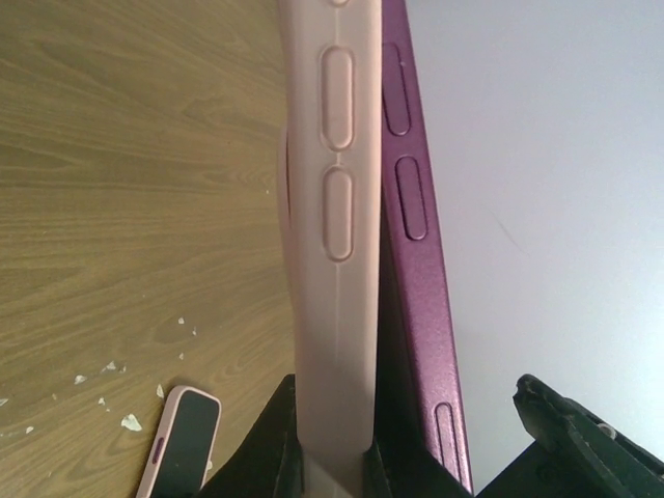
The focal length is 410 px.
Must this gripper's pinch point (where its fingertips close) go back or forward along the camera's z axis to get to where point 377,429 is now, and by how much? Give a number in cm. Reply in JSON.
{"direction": "back", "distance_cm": 2.9}

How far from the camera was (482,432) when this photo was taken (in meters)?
0.700

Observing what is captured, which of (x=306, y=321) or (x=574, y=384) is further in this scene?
(x=574, y=384)

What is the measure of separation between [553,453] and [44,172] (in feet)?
1.000

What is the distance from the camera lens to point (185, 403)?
1.146 ft

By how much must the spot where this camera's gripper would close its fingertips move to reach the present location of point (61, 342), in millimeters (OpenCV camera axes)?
(-173, 23, 162)

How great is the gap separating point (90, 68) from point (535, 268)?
0.629 m

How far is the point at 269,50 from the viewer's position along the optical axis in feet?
1.787

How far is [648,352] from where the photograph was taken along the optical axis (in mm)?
609

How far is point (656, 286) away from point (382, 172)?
0.716 metres

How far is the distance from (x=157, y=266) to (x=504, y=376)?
585 mm

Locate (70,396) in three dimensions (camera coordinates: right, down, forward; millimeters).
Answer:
(-170, 93, 262)

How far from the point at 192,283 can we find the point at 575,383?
611 mm

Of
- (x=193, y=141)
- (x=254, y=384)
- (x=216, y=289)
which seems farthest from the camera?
(x=254, y=384)

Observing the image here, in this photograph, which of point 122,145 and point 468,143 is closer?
point 122,145

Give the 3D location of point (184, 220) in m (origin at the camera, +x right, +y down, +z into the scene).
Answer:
(-0.135, -0.030, 0.375)

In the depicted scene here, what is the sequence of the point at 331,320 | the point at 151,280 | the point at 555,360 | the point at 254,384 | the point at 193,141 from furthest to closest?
the point at 555,360 > the point at 254,384 > the point at 193,141 > the point at 151,280 > the point at 331,320

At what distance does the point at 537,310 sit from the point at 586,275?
0.089m

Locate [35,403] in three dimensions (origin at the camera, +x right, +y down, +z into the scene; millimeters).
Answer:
(-177, 90, 241)

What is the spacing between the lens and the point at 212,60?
419mm

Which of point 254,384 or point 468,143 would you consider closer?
point 254,384

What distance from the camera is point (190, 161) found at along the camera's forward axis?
0.385 metres

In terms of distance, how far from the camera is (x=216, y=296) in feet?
1.378

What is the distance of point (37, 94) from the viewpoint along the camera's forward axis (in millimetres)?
246

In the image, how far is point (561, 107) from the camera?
1.977 ft

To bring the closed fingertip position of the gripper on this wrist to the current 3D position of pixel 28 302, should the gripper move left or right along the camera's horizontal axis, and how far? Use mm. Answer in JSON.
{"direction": "left", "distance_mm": 180}

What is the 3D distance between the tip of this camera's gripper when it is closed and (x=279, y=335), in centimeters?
47.2
